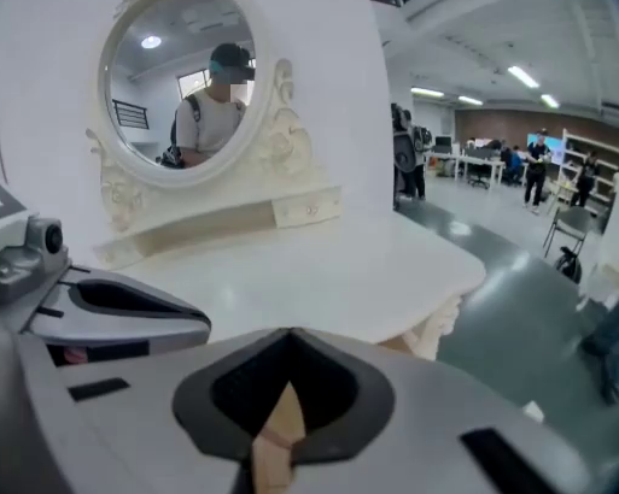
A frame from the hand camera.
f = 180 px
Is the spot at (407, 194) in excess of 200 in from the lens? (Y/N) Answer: N
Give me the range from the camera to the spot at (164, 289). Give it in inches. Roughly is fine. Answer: approx. 11 in
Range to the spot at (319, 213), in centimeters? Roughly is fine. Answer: approx. 42 cm
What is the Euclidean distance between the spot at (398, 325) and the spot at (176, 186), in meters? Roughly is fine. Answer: approx. 0.56 m
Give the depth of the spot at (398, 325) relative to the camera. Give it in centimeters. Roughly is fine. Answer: approx. 19 cm
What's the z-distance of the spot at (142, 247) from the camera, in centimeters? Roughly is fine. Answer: approx. 38 cm
